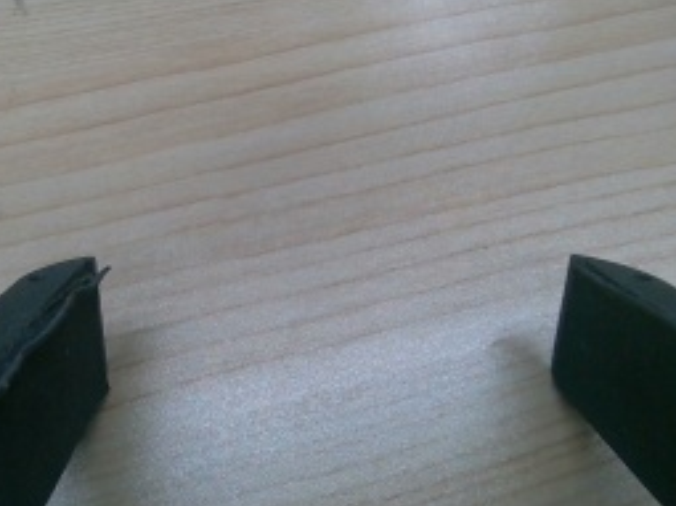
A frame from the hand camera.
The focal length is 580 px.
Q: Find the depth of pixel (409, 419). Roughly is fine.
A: 104 millimeters
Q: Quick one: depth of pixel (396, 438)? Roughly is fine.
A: 102 millimeters
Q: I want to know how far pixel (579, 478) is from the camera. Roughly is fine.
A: 103 millimeters
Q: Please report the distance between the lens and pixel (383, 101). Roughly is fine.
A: 136 millimeters
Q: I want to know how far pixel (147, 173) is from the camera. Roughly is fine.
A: 122 millimeters
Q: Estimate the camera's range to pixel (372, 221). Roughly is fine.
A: 121 millimeters
